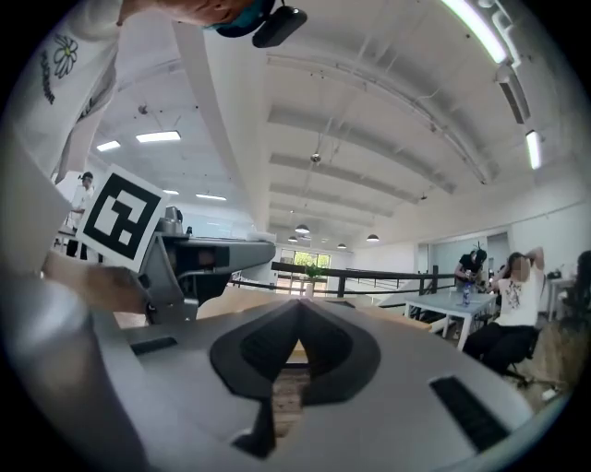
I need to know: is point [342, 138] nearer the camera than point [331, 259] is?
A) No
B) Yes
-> B
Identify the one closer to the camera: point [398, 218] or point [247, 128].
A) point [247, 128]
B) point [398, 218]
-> A
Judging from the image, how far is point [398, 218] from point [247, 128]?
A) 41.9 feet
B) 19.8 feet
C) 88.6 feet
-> B
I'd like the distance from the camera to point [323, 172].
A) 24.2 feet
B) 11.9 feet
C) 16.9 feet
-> B
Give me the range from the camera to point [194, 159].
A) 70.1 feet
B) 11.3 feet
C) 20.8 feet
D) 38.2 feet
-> B
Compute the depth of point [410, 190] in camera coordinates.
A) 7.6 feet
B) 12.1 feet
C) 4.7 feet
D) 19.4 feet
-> B
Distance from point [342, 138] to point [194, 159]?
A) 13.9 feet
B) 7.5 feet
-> A
